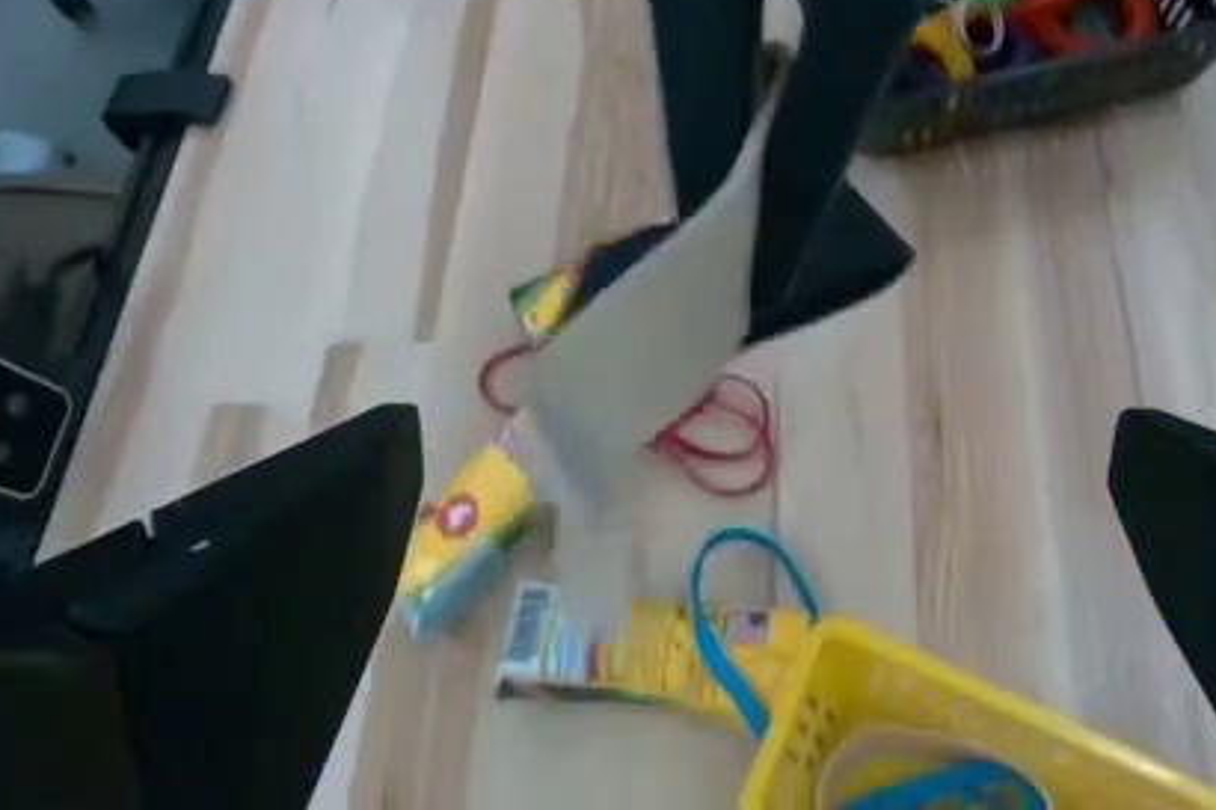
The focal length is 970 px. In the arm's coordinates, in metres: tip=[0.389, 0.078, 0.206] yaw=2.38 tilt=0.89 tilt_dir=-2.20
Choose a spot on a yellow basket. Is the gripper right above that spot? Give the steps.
Yellow basket: pixel (867, 680)
Where the gripper would land: (816, 659)
Offset right in the picture ~ 0.013 m
Offset up in the picture ~ -0.003 m
Picture right, in the arm's axes = (cos(yaw), sin(yaw)) = (cos(2.38), sin(2.38)) = (-0.724, 0.690)
Picture up, in the arm's axes = (-sin(yaw), cos(yaw)) = (-0.690, -0.724)
Move = offset right * picture right + offset up * picture up = 0.013 * (-0.724, 0.690) + (-0.003) * (-0.690, -0.724) = (-0.007, 0.011) m
Target = tip + move = (0.389, 0.078) + (-0.007, 0.011) = (0.382, 0.089) m
Length of the move = sqrt((-0.007)**2 + 0.011**2) = 0.013 m
Lined up (within 0.02 m)? 0.013 < 0.02, so yes
